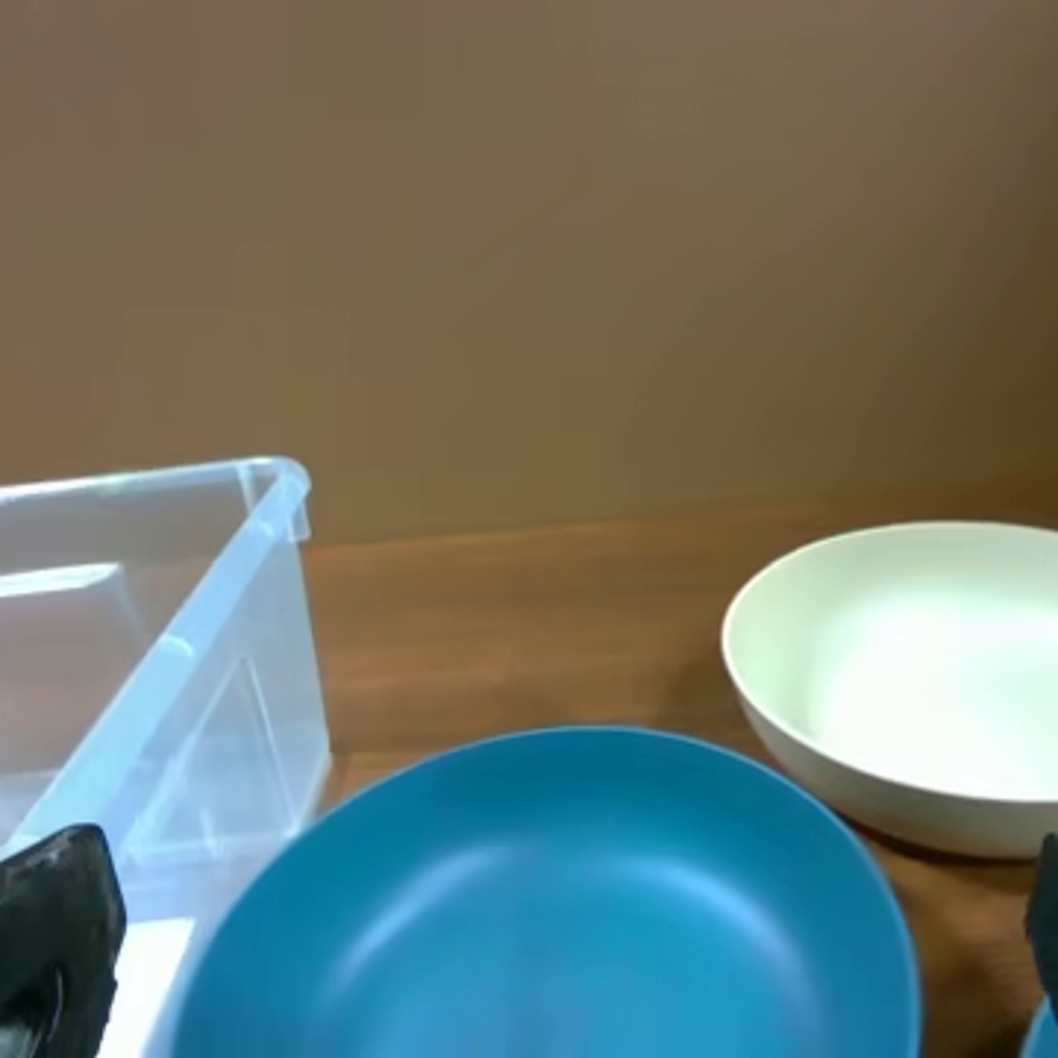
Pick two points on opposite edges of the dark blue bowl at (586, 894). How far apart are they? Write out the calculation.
True span ≈ 19.3 cm
Opposite edges: (245, 893), (891, 893)
Span in pixels = 891 − 245 = 646 px
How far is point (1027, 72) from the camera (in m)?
0.526
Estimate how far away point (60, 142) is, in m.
0.536
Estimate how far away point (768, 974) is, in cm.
29.5
